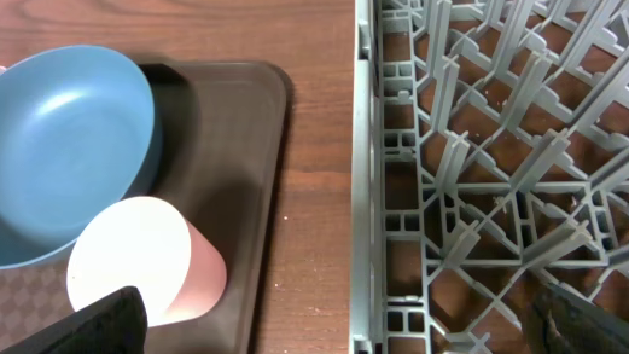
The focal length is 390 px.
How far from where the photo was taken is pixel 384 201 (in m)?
0.297

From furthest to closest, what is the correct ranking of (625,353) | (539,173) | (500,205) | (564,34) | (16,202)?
(16,202) → (564,34) → (500,205) → (539,173) → (625,353)

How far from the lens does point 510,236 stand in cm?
26.5

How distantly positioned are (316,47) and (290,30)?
0.037 metres

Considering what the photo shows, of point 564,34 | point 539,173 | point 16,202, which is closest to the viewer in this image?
point 539,173

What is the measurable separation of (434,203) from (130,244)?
202mm

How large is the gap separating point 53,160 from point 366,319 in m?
0.343

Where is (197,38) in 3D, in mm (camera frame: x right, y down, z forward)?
(-122, -145, 412)

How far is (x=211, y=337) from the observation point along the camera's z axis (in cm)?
28.7

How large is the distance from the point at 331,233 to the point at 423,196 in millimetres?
75

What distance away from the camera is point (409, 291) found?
0.884 ft

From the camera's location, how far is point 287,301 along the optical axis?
0.289m

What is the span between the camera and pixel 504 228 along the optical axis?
26.8cm

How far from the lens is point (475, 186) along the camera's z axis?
0.908 ft

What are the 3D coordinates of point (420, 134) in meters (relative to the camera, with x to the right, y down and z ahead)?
(0.085, -0.034, 0.309)

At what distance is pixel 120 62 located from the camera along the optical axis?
0.352m

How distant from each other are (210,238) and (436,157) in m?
0.190

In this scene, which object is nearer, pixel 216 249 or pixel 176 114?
pixel 216 249

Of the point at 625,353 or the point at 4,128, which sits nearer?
the point at 625,353

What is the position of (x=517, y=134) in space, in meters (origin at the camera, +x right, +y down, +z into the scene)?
(0.156, -0.032, 0.293)

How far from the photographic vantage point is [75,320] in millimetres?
76

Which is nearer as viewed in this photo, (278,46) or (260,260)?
(260,260)

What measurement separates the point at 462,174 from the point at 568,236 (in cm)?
10.4
